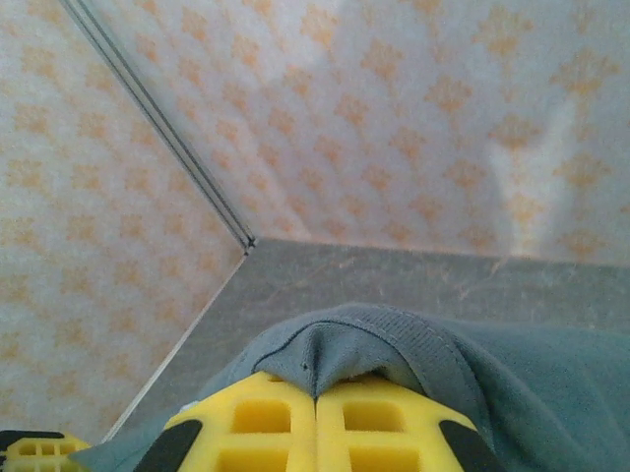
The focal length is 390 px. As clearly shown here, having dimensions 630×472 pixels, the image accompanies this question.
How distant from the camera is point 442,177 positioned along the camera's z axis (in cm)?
57.3

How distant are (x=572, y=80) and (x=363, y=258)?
0.44 m

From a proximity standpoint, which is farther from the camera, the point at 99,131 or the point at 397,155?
the point at 99,131

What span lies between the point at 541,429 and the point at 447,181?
517 millimetres

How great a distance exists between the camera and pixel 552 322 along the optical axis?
50.8cm

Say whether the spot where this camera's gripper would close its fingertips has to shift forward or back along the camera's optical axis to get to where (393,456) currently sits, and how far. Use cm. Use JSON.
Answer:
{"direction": "back", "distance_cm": 3.4}

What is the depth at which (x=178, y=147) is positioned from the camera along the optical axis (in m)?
0.82

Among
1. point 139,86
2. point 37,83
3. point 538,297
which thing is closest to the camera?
point 538,297

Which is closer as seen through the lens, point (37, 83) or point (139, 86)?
point (37, 83)

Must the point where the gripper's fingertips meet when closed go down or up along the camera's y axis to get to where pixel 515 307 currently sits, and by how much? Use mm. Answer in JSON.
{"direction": "down", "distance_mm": 71}

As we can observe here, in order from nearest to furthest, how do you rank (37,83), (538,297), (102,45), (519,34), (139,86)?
1. (519,34)
2. (538,297)
3. (37,83)
4. (102,45)
5. (139,86)

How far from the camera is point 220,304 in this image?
821 millimetres

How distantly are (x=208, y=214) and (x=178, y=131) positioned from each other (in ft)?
0.67

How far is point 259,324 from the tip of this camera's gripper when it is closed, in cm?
65.8

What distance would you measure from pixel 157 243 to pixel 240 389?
81.0cm

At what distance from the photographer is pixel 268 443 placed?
5.9 centimetres

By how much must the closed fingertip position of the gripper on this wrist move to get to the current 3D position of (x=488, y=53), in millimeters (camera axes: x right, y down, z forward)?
(188, -234, 330)

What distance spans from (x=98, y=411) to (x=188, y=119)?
599 mm

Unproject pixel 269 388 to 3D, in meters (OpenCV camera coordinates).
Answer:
(-0.010, 0.031, 0.075)

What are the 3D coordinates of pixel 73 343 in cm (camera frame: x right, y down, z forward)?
(-44.9, 20.3, 69.6)

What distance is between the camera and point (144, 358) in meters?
0.80

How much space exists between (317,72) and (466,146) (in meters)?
0.23

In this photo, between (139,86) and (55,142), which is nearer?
(55,142)

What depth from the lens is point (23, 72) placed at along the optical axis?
612 mm

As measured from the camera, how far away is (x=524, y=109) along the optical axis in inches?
17.63

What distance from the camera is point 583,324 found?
49.0cm

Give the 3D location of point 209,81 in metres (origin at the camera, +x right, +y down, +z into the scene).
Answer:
(-0.192, -0.265, 0.669)
